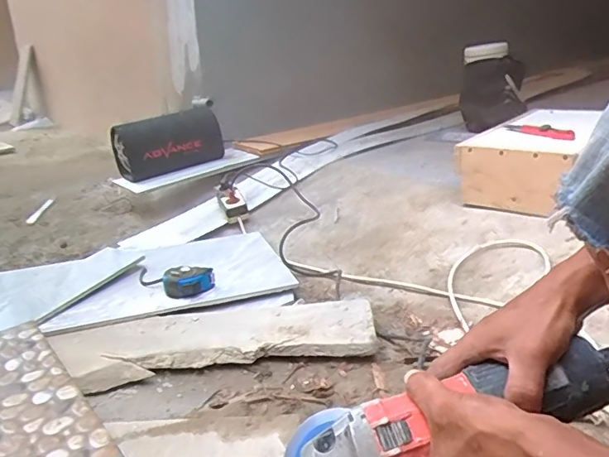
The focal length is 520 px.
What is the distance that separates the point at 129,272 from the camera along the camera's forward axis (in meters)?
1.008

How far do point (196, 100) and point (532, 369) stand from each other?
148.6 cm

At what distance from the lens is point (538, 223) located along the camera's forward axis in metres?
0.973

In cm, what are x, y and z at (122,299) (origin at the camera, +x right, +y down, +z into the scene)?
(-32.5, 12.6, 92.8)

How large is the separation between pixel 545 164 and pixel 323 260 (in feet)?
1.500

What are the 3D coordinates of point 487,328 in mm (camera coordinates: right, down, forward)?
(148, 80, 419)

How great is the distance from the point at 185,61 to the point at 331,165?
71.3 centimetres

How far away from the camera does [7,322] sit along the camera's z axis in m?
1.068

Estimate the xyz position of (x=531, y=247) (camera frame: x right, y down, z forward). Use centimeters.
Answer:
(39.7, 3.3, 90.9)

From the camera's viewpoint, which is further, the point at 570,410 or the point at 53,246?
the point at 53,246

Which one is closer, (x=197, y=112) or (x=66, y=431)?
(x=66, y=431)

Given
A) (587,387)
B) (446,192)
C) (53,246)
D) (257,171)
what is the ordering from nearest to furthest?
(587,387) < (446,192) < (53,246) < (257,171)

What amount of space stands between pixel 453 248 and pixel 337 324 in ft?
0.999

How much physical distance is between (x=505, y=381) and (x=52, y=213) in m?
1.426

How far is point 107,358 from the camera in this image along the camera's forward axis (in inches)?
29.71

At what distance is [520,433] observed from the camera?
0.333 metres

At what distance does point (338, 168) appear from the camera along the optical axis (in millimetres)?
1471

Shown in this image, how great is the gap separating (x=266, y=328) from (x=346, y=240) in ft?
1.184

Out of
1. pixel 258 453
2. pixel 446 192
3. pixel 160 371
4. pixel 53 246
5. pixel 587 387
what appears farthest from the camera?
pixel 53 246

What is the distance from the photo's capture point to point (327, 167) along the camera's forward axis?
148.3 cm

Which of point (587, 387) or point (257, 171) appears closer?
point (587, 387)

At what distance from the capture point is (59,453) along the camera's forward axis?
57.5 centimetres

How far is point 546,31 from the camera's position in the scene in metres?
1.171
